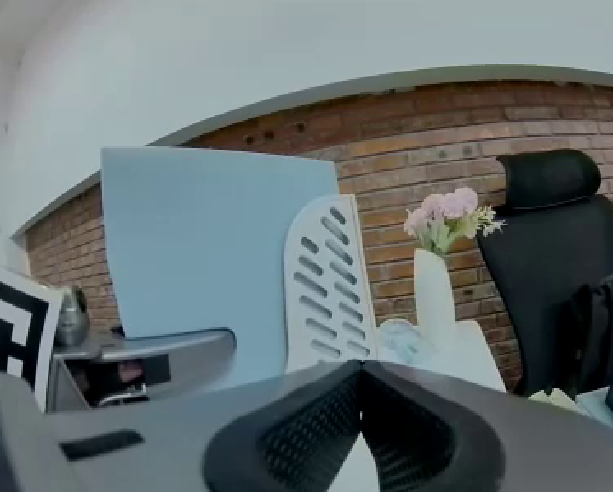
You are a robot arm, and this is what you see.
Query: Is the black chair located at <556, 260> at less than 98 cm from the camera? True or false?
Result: true
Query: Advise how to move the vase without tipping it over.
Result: Grip its body gently and keep it upright so the flowers don't fall out.
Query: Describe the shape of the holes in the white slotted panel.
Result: Elongated, rounded slots
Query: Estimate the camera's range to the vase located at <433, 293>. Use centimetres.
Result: 40.2 cm
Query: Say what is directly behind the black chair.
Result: A brick wall
